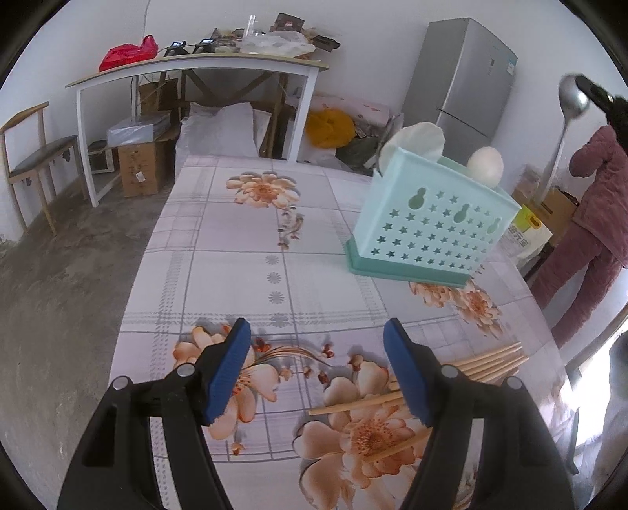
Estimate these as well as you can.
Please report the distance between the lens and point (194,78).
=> 1.18 m.
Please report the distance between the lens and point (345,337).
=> 0.20 m.
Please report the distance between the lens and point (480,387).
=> 0.06 m.
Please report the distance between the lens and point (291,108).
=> 1.35 m.
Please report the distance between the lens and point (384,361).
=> 0.19 m.
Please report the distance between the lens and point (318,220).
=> 0.32 m.
